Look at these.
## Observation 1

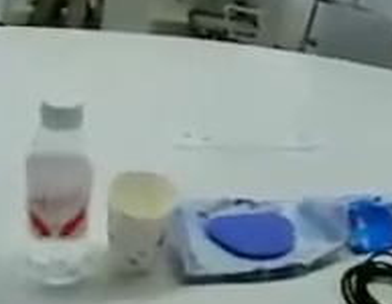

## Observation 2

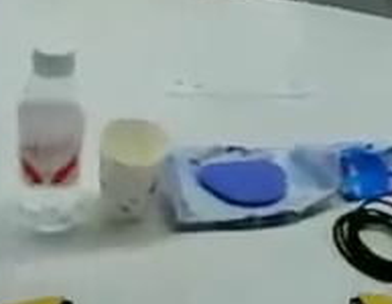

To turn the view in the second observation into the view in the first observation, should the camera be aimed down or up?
up

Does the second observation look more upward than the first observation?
no

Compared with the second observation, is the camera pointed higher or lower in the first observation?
higher

